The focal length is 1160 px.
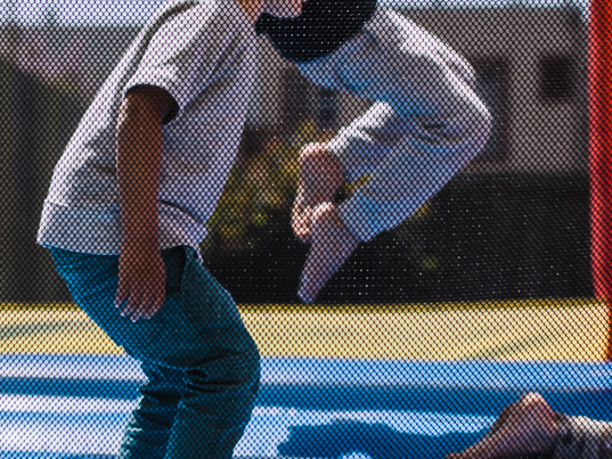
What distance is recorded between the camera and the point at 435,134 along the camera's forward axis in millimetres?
1908

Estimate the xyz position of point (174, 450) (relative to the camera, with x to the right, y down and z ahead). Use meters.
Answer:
(-0.15, 0.25, 1.34)

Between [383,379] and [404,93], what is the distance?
2.46ft

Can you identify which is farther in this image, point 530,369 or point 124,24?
point 530,369

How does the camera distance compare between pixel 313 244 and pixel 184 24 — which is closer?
pixel 184 24

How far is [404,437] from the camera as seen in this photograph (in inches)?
75.5

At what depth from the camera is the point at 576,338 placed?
2.45 meters

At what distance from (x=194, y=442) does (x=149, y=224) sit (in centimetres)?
26

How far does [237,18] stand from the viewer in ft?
4.50

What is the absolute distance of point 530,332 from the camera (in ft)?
7.89

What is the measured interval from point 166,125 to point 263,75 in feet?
2.57

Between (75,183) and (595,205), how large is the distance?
1355 mm

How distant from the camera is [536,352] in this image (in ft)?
8.11

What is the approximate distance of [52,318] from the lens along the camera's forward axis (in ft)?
8.61

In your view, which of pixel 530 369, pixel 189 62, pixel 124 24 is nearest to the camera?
pixel 189 62

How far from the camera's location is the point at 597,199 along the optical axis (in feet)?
7.92

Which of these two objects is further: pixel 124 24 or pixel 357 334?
pixel 357 334

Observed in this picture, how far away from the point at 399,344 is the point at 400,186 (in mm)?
553

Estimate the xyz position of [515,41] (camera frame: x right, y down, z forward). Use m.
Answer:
(0.38, -0.35, 2.13)

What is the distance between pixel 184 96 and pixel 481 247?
3.16 feet

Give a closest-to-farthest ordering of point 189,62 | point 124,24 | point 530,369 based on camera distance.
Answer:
1. point 189,62
2. point 124,24
3. point 530,369

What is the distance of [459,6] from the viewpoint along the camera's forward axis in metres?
1.94

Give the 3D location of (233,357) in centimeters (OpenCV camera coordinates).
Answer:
(-9, 15, 136)
